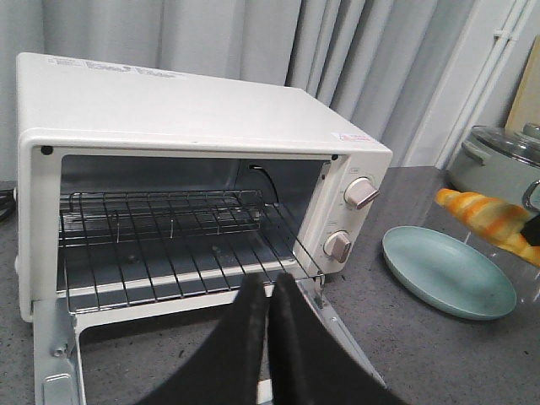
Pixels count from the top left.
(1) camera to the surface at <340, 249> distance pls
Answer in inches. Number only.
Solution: 19.0
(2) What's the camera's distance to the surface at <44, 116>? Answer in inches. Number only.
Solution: 12.2
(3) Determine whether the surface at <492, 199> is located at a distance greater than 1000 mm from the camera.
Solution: No.
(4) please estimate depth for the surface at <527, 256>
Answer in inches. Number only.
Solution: 18.3
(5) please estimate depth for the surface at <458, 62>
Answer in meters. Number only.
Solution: 0.919
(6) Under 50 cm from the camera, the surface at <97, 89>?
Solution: Yes.
